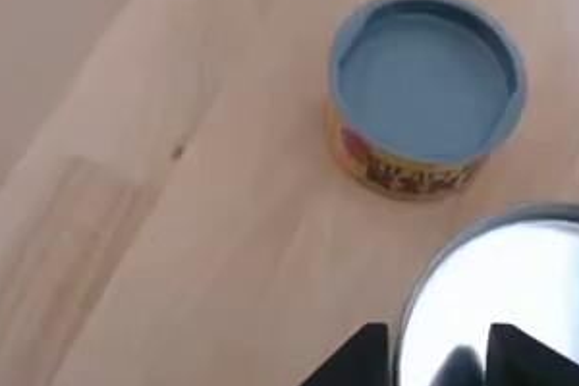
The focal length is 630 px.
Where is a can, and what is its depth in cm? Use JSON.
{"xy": [427, 64], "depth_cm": 20.8}
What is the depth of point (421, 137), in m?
0.199
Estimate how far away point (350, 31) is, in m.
0.202
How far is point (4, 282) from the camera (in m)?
0.197
